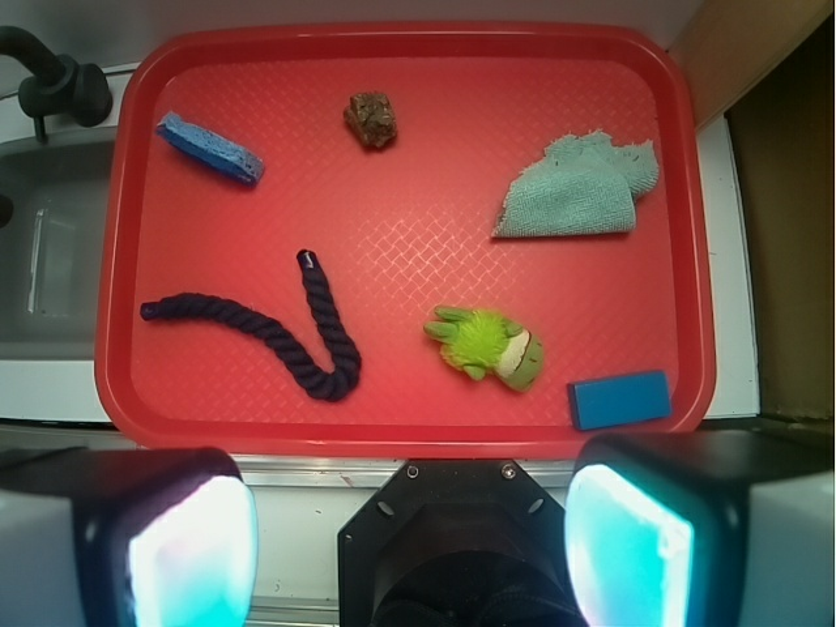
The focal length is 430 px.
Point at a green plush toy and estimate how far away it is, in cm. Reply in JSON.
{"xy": [485, 345], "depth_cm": 29.0}
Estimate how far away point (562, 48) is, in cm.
32.2
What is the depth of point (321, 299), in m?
0.305
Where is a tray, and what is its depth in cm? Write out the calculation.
Position in the image: (391, 436)
Opposite edges: (106, 241), (704, 241)
Span in the image = 704 - 106 = 598 px
Real span ≈ 43.7 cm
Depth = focal length × real span / span in the image = 430 × 43.7 / 598 = 31.4 cm
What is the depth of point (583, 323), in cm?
30.8
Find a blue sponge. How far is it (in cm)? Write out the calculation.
Position in the image: (209, 145)
Opposite edges: (160, 124), (260, 174)
Span in the image = √((260 - 160)² + (174 - 124)²) = 112 px
Real span ≈ 8.0 cm
Depth = focal length × real span / span in the image = 430 × 8.0 / 112 = 30.7 cm
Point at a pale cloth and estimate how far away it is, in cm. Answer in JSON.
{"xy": [575, 190], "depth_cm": 29.5}
